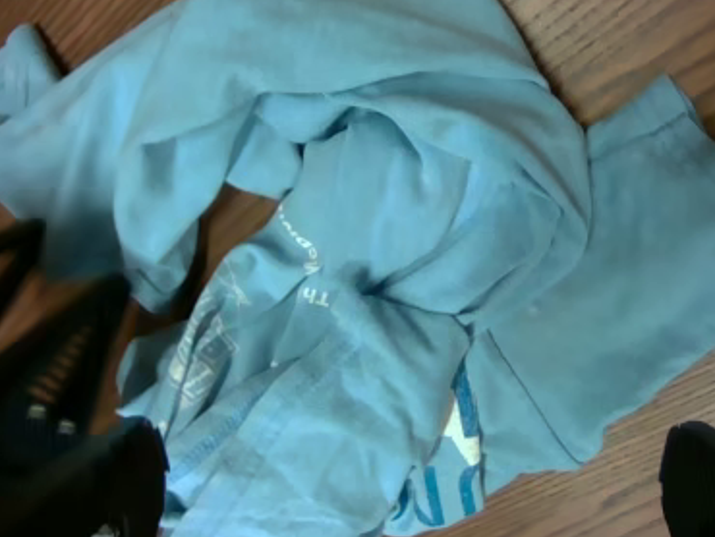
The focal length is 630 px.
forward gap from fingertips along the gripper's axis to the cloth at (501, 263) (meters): 0.140
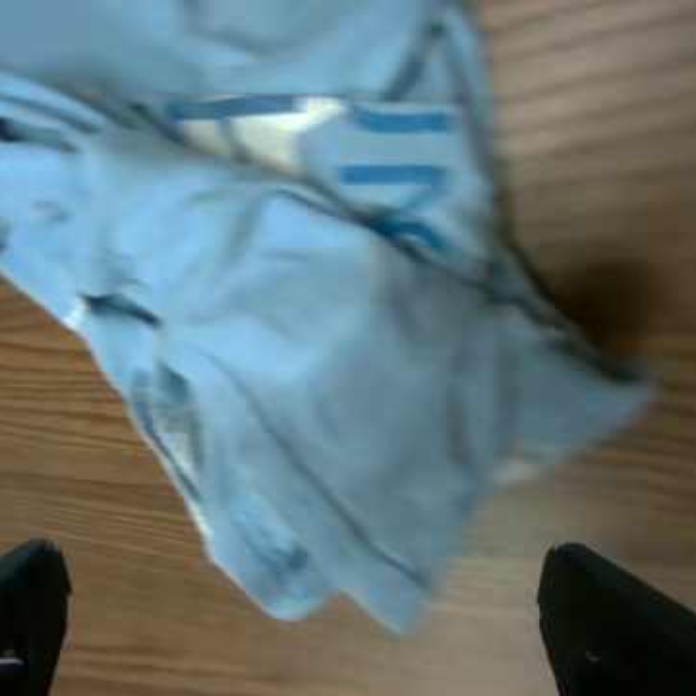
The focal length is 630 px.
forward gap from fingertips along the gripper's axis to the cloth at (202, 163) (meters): 0.117
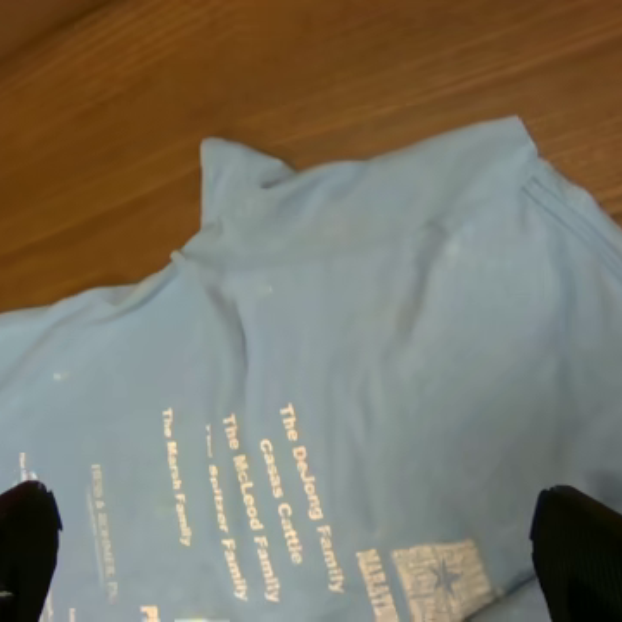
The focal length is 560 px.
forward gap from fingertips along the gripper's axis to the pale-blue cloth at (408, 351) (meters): 0.214
